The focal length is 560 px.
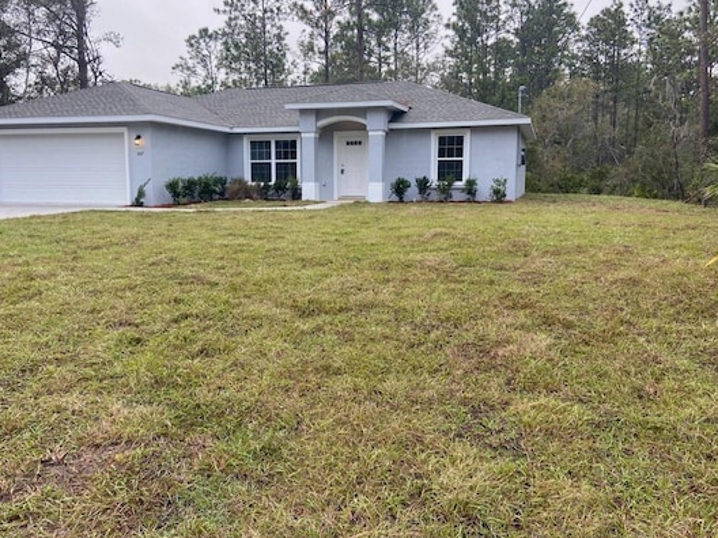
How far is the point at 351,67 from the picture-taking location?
1177 inches

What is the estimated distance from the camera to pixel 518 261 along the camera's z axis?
5.85 metres

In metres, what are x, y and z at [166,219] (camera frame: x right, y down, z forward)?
(-3.51, -0.91, 10.03)

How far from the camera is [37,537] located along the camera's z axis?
201cm

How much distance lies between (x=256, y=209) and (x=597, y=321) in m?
8.73

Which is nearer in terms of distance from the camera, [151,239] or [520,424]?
[520,424]

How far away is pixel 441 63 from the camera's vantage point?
3254 cm

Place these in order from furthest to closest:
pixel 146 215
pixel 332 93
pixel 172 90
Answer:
1. pixel 172 90
2. pixel 332 93
3. pixel 146 215

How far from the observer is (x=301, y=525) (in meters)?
2.10

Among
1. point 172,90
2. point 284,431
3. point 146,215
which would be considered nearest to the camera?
point 284,431

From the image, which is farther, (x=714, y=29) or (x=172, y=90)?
(x=172, y=90)

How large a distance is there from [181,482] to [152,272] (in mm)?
3483

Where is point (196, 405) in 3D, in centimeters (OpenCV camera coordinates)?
(-87, 73, 297)

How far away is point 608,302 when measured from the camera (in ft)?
14.7

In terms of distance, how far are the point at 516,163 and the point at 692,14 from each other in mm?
12761

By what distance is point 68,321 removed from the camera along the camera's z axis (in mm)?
4101

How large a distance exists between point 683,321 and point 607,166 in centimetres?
2681

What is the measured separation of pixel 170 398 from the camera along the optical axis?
119 inches

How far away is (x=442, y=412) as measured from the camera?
116 inches

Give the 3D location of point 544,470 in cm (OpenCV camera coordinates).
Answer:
(79, 86, 245)

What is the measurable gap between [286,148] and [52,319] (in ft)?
42.4

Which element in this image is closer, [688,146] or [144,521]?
[144,521]

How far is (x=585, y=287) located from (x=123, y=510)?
13.1 feet
